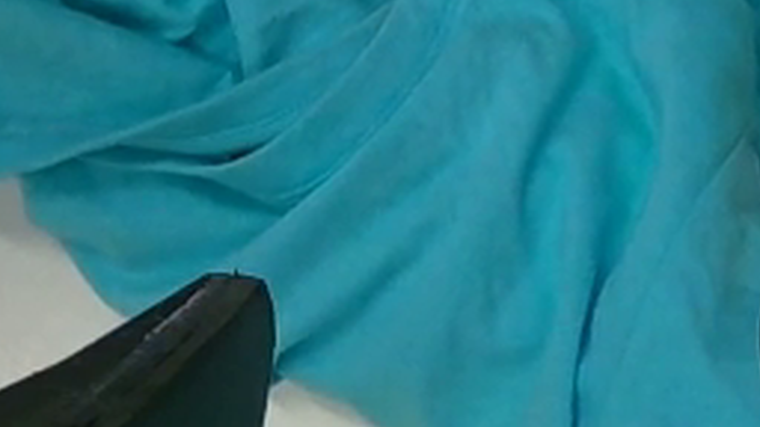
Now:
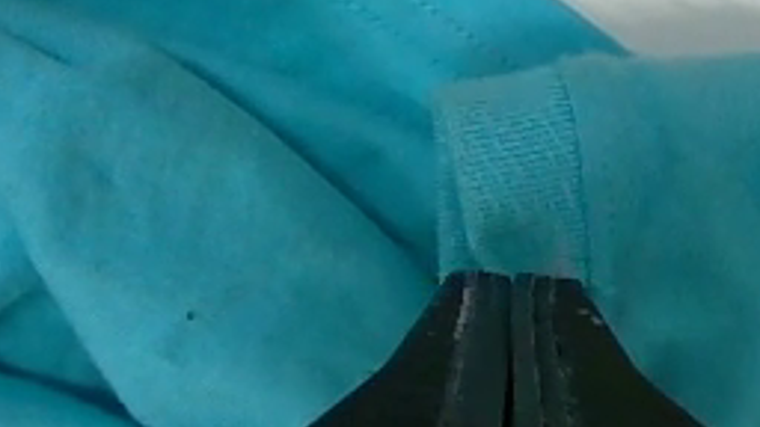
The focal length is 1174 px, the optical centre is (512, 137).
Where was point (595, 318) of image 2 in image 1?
on the gripper
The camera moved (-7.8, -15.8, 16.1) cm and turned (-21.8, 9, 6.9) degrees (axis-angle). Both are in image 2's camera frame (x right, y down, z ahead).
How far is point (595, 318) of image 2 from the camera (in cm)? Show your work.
In image 1: it moves with the camera, so can't triangulate
Estimated depth: about 12.1 cm
